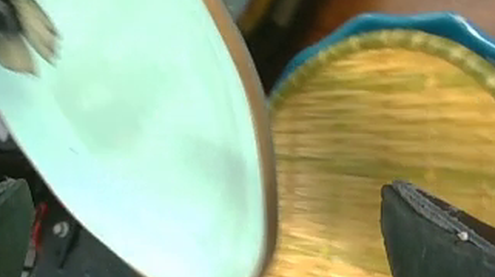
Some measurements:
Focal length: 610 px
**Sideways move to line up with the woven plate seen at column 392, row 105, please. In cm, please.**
right 9.3

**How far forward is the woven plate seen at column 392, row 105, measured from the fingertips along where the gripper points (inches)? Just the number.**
4.6

